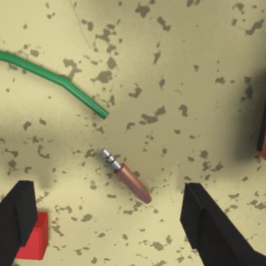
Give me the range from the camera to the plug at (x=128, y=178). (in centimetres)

About 11.1 cm.

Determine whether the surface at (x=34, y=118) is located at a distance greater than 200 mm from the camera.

Nope.

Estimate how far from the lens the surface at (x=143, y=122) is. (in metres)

Somewhere near 0.110 m.

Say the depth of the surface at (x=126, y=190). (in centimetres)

Estimated at 12.3 cm.

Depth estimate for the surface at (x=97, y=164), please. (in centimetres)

11.5 cm from the camera.

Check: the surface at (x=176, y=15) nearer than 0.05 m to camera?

Nope.

